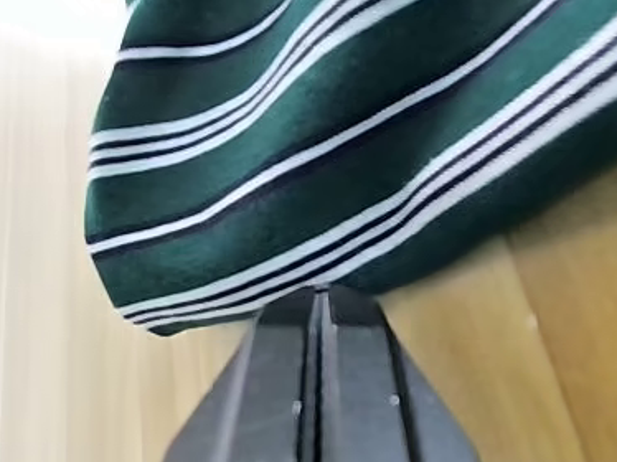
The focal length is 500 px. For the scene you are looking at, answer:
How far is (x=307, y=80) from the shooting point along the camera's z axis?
0.106 metres

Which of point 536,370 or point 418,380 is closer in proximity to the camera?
point 418,380

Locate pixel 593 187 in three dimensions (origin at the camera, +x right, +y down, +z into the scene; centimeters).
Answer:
(5.0, -0.8, 8.8)

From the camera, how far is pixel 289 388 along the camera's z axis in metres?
0.064

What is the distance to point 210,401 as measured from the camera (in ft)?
0.211

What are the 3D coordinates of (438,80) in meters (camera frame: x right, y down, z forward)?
(0.025, -0.029, 0.096)

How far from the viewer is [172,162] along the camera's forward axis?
131 millimetres

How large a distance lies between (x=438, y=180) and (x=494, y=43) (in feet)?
0.086

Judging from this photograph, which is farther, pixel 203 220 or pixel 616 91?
pixel 203 220

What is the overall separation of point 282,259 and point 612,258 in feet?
0.206

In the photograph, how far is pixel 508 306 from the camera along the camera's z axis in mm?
96

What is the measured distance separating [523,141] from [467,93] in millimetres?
14

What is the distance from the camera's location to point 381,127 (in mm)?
102

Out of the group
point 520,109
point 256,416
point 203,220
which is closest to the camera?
point 256,416

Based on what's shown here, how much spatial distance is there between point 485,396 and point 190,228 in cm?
7.6

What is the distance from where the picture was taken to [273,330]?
75 mm

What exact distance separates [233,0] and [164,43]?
2.2 cm

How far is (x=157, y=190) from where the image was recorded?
0.429ft

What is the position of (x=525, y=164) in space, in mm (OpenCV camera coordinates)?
(38, -12, 88)

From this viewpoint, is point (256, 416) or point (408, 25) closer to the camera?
point (256, 416)

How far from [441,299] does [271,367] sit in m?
0.052

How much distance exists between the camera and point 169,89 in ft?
0.448

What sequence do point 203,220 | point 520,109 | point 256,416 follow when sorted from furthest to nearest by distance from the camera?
point 203,220, point 520,109, point 256,416
